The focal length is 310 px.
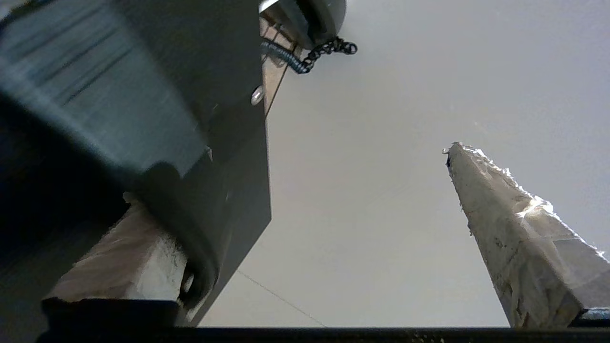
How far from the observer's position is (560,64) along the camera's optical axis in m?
0.356

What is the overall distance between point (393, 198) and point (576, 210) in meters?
0.209

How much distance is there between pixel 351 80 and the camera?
1.426 feet

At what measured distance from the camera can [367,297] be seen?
1.431 feet

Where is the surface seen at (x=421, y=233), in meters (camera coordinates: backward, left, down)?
(-0.411, -0.155, 0.078)

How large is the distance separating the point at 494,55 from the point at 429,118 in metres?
0.106

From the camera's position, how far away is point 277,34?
373 mm

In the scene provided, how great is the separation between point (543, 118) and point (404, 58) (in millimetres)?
183

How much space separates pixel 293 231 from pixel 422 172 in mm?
205

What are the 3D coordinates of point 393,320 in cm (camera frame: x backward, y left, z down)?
(-42.7, -12.2, 20.3)

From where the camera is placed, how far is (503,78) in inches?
14.77

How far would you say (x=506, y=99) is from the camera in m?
0.375

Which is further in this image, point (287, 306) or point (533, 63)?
point (287, 306)

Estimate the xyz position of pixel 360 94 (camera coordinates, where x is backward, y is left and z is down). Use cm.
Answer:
(-43.1, -7.7, -11.4)

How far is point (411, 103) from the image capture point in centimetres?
41.1

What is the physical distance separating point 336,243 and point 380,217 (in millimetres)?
75

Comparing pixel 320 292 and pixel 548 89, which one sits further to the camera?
pixel 320 292

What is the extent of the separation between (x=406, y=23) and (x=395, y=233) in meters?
0.285

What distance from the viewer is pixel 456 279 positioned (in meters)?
0.399

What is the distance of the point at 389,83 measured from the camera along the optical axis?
0.419 m
